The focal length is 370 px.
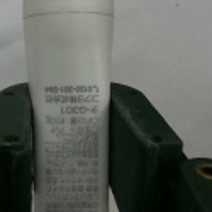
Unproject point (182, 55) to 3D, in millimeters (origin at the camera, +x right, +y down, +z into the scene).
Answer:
(62, -43, 324)

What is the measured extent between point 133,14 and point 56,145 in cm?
28.1

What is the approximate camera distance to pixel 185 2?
1.269 ft

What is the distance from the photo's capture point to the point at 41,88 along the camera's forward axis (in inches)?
3.11

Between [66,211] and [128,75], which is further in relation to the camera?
[128,75]

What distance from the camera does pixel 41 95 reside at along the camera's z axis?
7.9 cm

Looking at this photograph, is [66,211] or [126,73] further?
[126,73]

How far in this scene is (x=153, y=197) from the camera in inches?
2.93

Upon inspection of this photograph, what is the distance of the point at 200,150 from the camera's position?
0.845 ft

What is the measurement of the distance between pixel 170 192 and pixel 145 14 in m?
0.296

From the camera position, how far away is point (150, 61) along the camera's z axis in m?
0.305

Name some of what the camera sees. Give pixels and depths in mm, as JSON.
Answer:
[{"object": "white tube", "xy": [68, 95], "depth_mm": 79}]

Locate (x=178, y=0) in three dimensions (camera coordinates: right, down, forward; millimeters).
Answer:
(71, -106, 385)

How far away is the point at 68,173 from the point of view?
0.086 meters

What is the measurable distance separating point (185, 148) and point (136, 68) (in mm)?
75

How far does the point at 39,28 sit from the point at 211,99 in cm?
23.6

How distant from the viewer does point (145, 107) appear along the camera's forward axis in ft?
0.274
